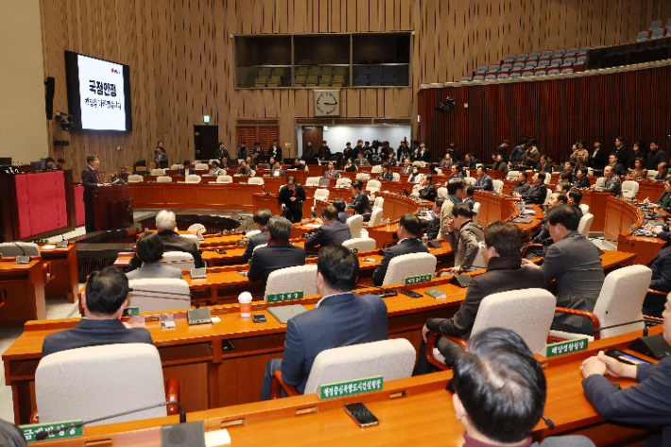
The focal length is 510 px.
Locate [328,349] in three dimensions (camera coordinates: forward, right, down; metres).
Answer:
(2.00, -0.03, 0.49)

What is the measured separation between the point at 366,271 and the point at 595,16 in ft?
54.9

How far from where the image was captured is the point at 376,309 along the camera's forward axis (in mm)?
2354

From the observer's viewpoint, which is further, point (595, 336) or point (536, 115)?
point (536, 115)

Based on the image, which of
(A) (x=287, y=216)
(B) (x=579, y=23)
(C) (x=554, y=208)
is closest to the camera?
(C) (x=554, y=208)

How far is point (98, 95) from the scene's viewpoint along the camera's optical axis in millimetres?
13375

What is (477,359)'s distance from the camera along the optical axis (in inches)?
46.8

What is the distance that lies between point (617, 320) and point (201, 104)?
56.9ft

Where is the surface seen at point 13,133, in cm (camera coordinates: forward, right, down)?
(1020, -643, -179)

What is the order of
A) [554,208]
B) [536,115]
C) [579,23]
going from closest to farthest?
[554,208] < [536,115] < [579,23]

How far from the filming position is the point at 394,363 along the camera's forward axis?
6.28 feet

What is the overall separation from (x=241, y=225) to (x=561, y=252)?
6.75m

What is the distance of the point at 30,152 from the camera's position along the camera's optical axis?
10789 mm

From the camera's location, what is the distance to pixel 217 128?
18.4 meters

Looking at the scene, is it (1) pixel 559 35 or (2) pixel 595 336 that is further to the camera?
(1) pixel 559 35

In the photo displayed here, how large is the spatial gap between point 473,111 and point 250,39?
863 cm

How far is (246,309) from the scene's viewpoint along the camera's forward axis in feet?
9.50

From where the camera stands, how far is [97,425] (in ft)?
5.43

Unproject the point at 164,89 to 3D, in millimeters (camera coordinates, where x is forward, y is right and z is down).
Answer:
(17203, -5743, -4518)

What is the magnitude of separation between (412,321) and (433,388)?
145cm

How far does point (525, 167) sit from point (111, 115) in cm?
1087

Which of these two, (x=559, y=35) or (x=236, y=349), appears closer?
(x=236, y=349)

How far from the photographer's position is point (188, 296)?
317cm
